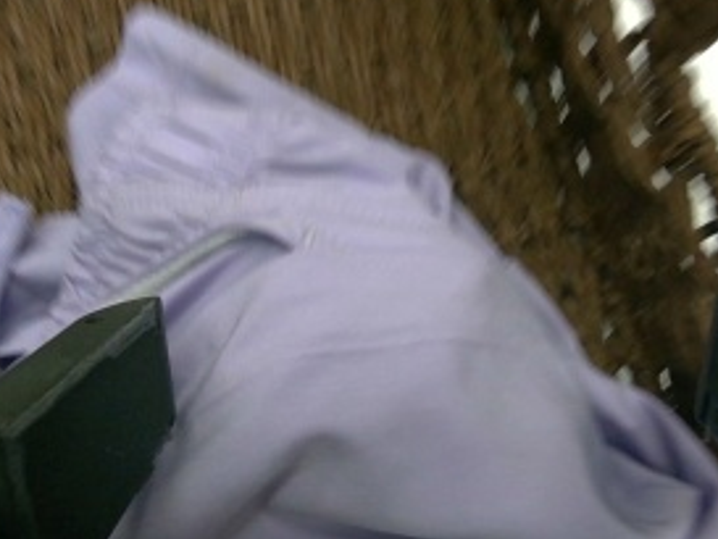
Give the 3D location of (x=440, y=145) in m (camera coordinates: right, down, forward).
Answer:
(0.027, -0.040, 0.185)

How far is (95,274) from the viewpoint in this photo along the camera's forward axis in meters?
0.16

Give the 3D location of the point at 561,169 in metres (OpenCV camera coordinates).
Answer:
(0.065, -0.032, 0.180)

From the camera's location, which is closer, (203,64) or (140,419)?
(140,419)

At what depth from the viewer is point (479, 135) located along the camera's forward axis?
0.612ft

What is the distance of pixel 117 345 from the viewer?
7.7cm

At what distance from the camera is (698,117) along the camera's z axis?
0.411 feet

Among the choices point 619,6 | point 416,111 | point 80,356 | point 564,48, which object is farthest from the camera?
point 416,111

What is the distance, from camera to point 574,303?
17.6cm

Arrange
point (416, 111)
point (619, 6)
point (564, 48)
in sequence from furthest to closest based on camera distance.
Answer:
point (416, 111), point (564, 48), point (619, 6)

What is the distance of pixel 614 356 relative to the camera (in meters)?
0.17

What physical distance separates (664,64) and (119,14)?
0.17 metres

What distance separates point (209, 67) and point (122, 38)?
36 mm

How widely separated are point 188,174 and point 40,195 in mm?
49

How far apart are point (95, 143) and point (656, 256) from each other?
167 mm

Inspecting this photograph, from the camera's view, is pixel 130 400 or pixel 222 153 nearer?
pixel 130 400

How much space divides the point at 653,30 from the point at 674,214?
0.04 m

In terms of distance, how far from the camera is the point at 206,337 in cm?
14.4

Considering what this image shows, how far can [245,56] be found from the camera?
0.19 meters

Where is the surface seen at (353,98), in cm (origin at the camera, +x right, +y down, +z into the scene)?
(-0.2, -5.6, 18.8)

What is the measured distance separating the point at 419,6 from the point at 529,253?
0.09m

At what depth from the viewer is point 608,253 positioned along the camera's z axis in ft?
0.56

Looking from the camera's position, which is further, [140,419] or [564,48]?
[564,48]
